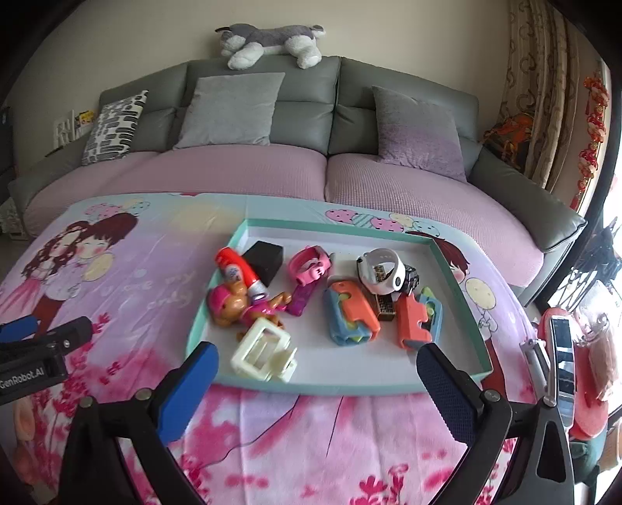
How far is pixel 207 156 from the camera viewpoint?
0.664 meters

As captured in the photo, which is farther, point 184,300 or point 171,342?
point 184,300

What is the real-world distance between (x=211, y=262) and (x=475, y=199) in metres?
0.809

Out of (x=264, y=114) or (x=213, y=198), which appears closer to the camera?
(x=213, y=198)

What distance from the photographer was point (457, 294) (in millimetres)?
269

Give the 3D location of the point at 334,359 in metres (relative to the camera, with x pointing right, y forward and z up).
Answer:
(0.018, 0.216, -0.081)

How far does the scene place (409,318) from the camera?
0.234m

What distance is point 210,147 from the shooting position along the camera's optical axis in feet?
2.426

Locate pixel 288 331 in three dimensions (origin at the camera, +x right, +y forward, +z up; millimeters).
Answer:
(-27, 235, -57)

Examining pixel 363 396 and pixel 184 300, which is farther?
pixel 184 300

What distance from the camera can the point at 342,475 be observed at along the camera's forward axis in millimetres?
136

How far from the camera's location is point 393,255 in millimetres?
249

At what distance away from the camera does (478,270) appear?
1.105ft

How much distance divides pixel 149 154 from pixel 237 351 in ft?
3.850

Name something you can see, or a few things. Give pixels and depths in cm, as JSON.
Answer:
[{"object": "teal tray", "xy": [455, 289], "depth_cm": 27.5}]

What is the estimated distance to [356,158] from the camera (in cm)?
81.7

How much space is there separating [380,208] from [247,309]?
421 mm

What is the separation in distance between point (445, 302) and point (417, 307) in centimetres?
6.5
